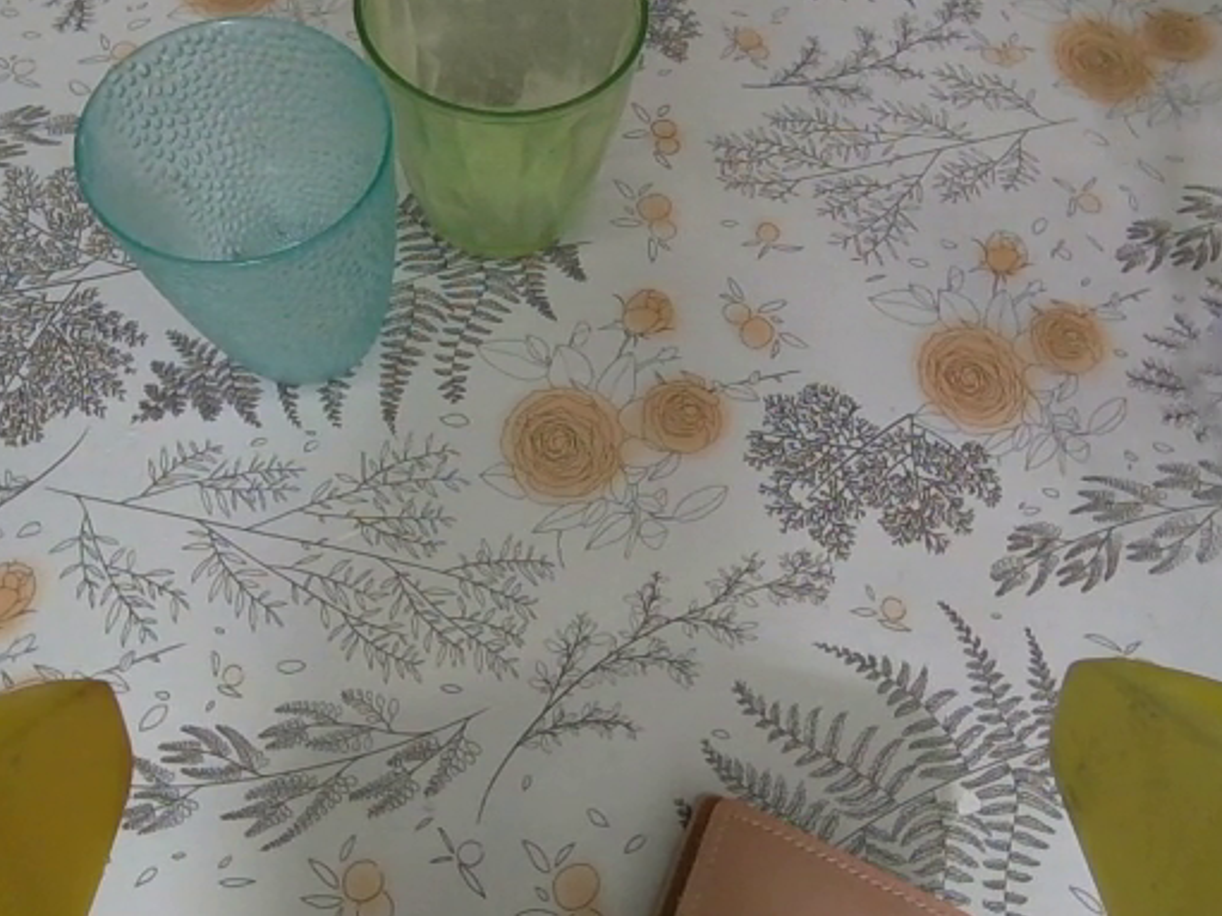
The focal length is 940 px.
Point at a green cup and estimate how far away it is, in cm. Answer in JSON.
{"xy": [500, 63], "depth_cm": 31.8}
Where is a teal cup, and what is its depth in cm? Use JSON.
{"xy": [240, 197], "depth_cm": 29.5}
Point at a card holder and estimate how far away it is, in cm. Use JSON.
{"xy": [814, 890], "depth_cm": 24.1}
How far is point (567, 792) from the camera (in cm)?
26.4
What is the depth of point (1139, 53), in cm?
40.0
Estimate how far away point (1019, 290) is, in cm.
34.5
